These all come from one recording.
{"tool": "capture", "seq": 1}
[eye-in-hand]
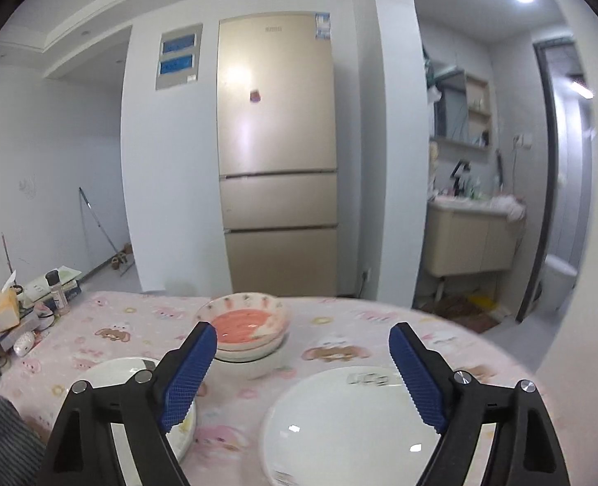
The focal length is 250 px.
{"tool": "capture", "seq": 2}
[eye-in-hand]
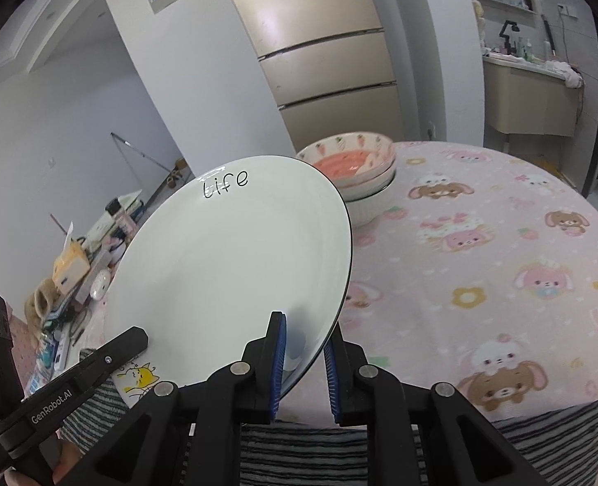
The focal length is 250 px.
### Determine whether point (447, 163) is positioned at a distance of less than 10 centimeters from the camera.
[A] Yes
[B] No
B

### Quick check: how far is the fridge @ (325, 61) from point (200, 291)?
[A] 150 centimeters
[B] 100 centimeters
B

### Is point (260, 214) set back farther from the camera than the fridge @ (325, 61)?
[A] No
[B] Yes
A

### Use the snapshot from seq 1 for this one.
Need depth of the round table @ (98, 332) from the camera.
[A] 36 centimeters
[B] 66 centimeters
A

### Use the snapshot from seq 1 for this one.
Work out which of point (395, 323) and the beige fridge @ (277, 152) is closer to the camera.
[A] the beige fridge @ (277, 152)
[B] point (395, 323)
B

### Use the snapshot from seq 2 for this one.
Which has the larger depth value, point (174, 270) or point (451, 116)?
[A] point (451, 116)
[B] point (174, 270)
A

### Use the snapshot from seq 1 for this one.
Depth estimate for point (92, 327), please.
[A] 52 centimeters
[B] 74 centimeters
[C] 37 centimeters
C

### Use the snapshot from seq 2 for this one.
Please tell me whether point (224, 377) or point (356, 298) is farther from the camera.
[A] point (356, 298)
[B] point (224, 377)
A

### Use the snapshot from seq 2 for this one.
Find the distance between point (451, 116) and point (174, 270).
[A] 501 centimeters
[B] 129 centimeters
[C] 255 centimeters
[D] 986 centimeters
B

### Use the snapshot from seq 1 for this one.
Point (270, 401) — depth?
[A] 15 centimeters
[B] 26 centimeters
B

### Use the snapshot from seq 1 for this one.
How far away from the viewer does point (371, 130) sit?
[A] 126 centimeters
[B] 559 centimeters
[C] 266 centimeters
A

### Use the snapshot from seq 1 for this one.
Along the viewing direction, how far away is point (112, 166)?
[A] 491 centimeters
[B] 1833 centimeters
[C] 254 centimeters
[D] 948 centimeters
C

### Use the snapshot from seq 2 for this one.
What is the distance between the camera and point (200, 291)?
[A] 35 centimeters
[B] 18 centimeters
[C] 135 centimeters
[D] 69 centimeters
B

